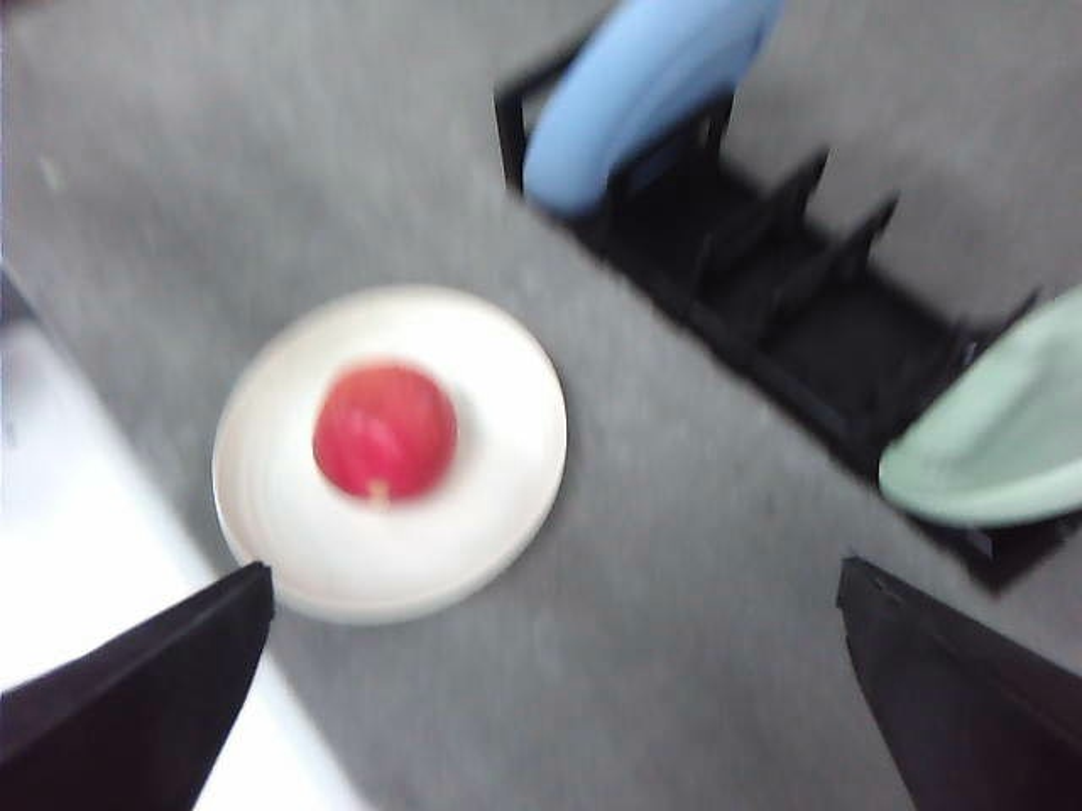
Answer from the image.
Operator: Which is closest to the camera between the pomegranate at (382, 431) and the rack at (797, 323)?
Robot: the pomegranate
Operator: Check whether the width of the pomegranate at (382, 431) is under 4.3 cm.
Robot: nope
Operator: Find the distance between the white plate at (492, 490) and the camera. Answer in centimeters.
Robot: 44.4 cm
